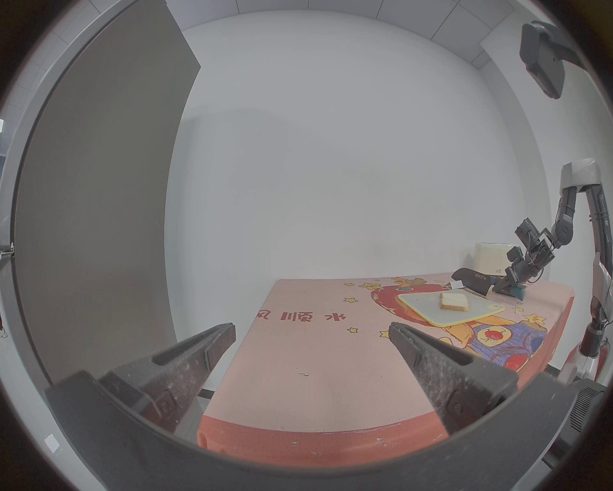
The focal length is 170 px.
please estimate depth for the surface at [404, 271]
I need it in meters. 0.692m
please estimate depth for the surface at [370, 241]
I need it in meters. 0.681m
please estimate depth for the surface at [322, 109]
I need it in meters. 0.652m
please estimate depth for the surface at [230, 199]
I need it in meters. 0.647m
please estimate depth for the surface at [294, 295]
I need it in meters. 0.473m
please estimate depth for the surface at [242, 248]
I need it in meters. 0.655m
